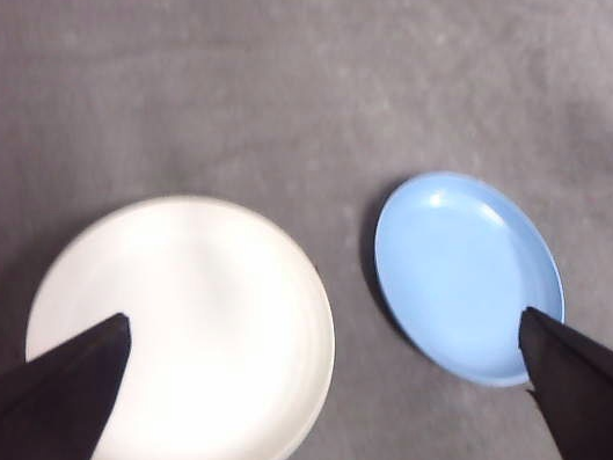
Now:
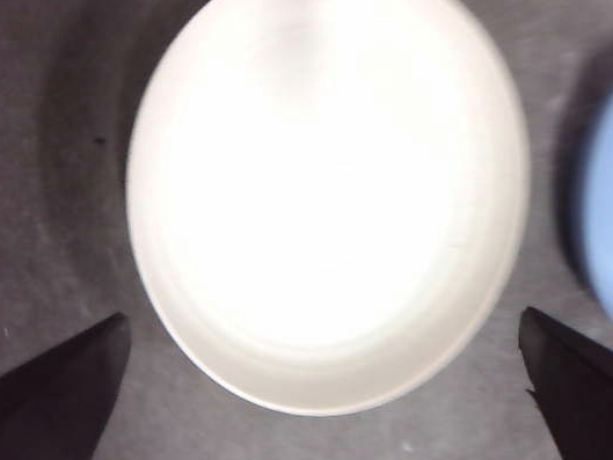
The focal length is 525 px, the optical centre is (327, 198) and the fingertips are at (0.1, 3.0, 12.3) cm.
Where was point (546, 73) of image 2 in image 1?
[334, 225]
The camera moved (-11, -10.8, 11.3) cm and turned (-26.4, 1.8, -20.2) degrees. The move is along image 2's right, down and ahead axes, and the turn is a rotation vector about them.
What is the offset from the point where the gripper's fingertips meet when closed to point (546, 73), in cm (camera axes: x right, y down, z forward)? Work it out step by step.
In image 1: (334, 225)
Lens distortion: small
With the camera's turn undone = (334, 225) rotated by (26.4, -1.8, 20.2) degrees = (352, -26)
Parallax in x = 352 − 546 = -194 px
Pixels from centre = 352 − 327 = 25 px
Depth = (focal length × move right − pixels from centre × move ahead) ÷ parallax = (525 × (-11) − 25 × 11.3) ÷ (-194) = (-5775 − 282.5) ÷ (-194) = -6057.5 ÷ (-194) = 31.2 cm
Right of the camera = (x − centre x) × depth ÷ focal length = (546 − 327) × 31.2 ÷ 525 = 13.0 cm
Down from the camera = (y − centre y) × depth ÷ focal length = (73 − 198) × 31.2 ÷ 525 = -7.4 cm
Offset = (right, down, depth) − fingertips = (13.0, -7.4, 31.2) − (0.1, 3.0, 12.3) = (12.9, -10.4, 18.9) cm
Would closing now pinch that exact spot? no
